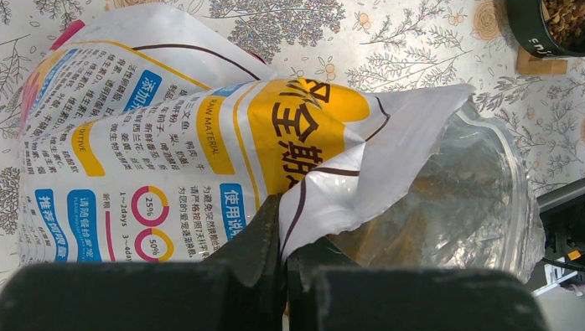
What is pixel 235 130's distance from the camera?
137mm

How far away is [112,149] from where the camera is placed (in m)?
0.16

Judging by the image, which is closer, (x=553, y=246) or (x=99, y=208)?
(x=99, y=208)

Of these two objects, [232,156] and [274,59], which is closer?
[232,156]

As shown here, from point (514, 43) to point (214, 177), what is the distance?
1.373 feet

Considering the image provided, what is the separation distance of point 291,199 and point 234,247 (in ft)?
0.10

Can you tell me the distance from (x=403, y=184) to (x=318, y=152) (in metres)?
0.03

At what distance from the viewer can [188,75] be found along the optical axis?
17.3cm

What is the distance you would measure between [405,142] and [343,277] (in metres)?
0.10

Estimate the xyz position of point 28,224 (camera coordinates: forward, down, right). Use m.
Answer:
(0.184, 0.031, -0.137)

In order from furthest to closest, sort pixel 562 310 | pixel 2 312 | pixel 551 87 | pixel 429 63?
pixel 562 310 → pixel 551 87 → pixel 429 63 → pixel 2 312

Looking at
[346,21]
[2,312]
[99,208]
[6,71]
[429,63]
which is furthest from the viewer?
[429,63]

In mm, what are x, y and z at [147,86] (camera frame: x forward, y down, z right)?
(174, -38, -71)

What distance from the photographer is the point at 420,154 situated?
117 mm

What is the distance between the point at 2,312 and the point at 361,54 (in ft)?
1.22

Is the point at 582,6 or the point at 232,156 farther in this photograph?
the point at 582,6

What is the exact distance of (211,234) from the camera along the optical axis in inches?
6.34

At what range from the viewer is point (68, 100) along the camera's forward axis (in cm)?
17.8

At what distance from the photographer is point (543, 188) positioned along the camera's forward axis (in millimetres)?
472

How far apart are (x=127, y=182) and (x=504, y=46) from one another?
43.0 centimetres

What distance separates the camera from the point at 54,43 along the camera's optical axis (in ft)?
0.96

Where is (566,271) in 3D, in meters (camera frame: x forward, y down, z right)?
(0.512, 0.149, 0.387)

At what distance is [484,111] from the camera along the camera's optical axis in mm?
423
